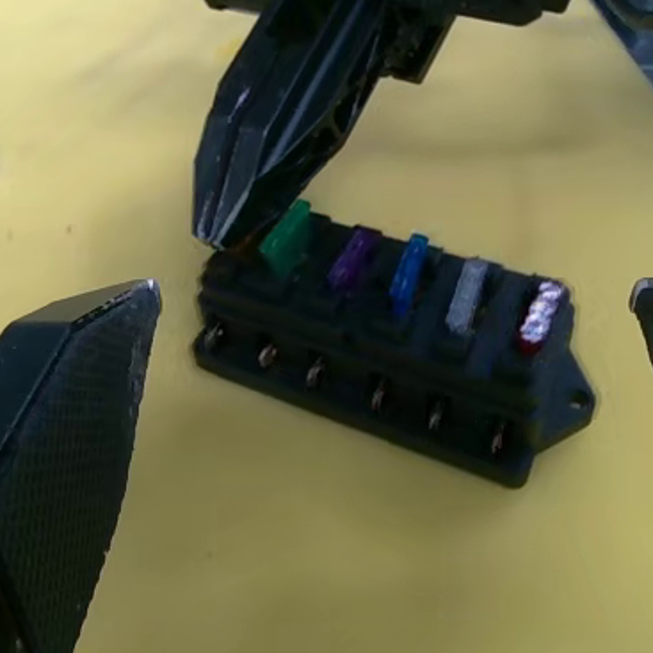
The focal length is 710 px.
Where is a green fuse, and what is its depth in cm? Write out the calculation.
Location: (287, 237)
Edge pixels: (269, 266), (309, 217)
Span in pixels = sqrt((309 - 269)**2 + (266 - 217)**2) = 63 px
Real span ~ 1.6 cm
Distance from the camera = focal length * real span / span in pixels = 710 * 1.6 / 63 = 18.0 cm
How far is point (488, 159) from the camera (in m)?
0.24
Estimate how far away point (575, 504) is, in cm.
15.8
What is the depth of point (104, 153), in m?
0.26
